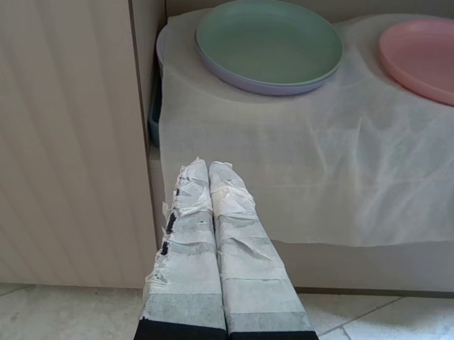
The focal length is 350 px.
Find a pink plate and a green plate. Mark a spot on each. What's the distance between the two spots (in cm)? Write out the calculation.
Pink plate: pixel (449, 58), depth ≈ 48.4 cm
Green plate: pixel (266, 38), depth ≈ 50.5 cm
Difference across the image ≈ 25.7 cm
Depth difference = 50.5 - 48.4 = 2.1 cm
Total distance = √(difference across the image² + depth difference²) = √(25.7² + 2.1²) = 25.8 cm
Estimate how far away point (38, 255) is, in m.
0.61
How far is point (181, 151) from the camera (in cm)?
43.2
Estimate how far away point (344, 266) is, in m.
0.66
